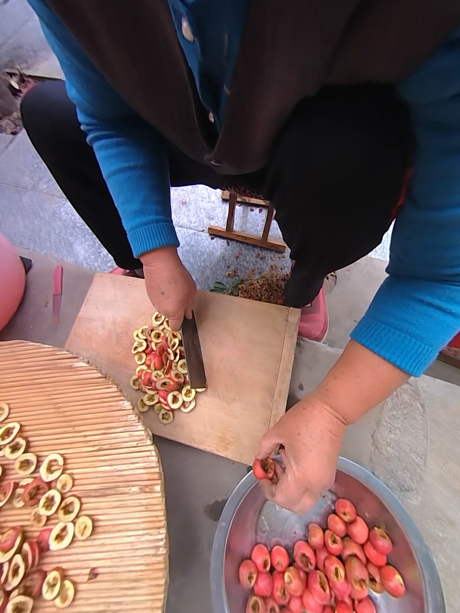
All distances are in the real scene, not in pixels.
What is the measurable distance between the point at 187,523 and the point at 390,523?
31.2cm

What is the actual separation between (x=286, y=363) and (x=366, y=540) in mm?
267

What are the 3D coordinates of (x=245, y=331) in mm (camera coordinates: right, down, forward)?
(30, 50, 422)

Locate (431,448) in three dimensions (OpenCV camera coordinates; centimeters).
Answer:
(34.1, 24.0, 36.6)

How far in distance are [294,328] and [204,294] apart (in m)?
0.196

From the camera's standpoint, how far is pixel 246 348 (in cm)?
41.4

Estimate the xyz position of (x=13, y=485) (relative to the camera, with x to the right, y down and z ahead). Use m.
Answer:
(-0.283, 0.233, 0.282)

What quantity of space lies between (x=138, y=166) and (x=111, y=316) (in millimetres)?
300

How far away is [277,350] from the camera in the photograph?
408 mm

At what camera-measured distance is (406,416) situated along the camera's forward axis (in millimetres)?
383

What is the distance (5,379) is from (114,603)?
12.77 inches

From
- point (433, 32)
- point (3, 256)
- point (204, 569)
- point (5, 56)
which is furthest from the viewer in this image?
point (5, 56)

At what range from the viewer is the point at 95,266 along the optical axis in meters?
0.796

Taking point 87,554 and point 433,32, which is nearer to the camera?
point 433,32

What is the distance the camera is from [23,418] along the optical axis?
0.317 m

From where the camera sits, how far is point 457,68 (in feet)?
0.359

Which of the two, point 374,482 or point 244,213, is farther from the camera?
point 244,213

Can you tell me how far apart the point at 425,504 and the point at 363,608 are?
0.169 metres

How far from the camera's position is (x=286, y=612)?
30.2 centimetres

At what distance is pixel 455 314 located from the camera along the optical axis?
227 mm

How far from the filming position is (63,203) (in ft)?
2.999

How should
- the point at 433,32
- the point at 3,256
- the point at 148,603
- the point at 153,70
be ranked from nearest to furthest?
the point at 433,32, the point at 153,70, the point at 148,603, the point at 3,256

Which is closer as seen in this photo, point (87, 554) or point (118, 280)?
point (87, 554)
